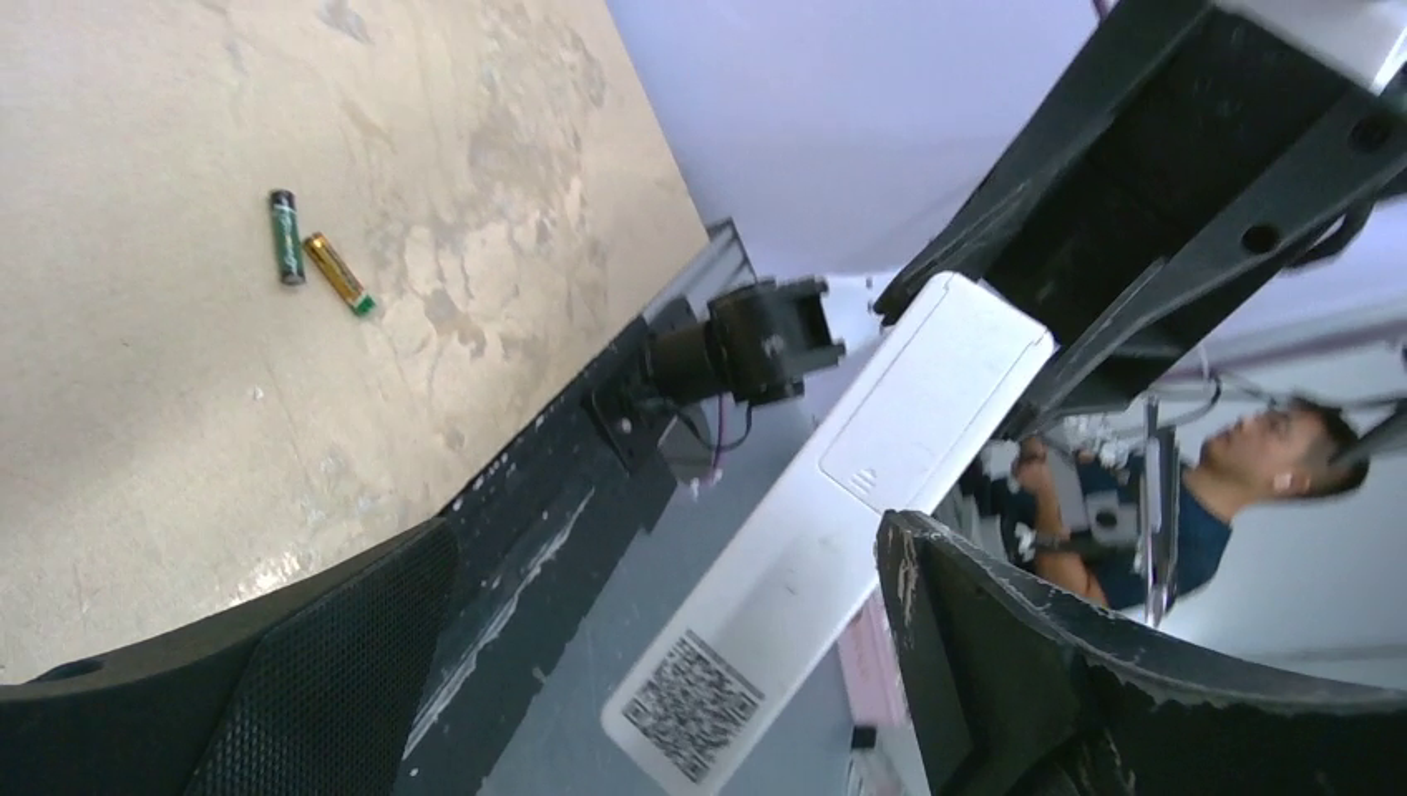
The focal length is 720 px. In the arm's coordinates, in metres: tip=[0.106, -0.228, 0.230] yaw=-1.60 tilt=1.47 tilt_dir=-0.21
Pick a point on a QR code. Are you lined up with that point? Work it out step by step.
QR code: at (691, 708)
Going straight down, the gripper lands at: (138, 636)
Gap right in the picture ~ 0.044 m
Gap up in the picture ~ -0.031 m
Picture right, in the arm's axes = (cos(yaw), sin(yaw)) = (cos(-1.60), sin(-1.60)) = (-0.029, -1.000)
Picture up, in the arm's axes = (-sin(yaw), cos(yaw)) = (1.000, -0.029)
Move = gap right * picture right + gap up * picture up = 0.044 * (-0.029, -1.000) + (-0.031) * (1.000, -0.029) = (-0.032, -0.043) m
Goal = tip + move = (0.106, -0.228) + (-0.032, -0.043) = (0.074, -0.271) m
Distance to move = sqrt((-0.032)**2 + (-0.043)**2) = 0.054 m
Lined up (within 0.02 m)? 0.054 >= 0.02, so no
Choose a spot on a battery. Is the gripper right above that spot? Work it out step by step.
Battery: at (319, 249)
Going straight down, the gripper lands at: (138, 636)
Gap right in the picture ~ 0.009 m
Gap up in the picture ~ 0.179 m
Picture right, in the arm's axes = (cos(yaw), sin(yaw)) = (cos(-1.60), sin(-1.60)) = (-0.029, -1.000)
Picture up, in the arm's axes = (-sin(yaw), cos(yaw)) = (1.000, -0.029)
Move = gap right * picture right + gap up * picture up = 0.009 * (-0.029, -1.000) + 0.179 * (1.000, -0.029) = (0.179, -0.014) m
Goal = tip + move = (0.106, -0.228) + (0.179, -0.014) = (0.285, -0.242) m
Distance to move = sqrt(0.179**2 + (-0.014)**2) = 0.180 m
Lined up (within 0.02 m)? 0.180 >= 0.02, so no
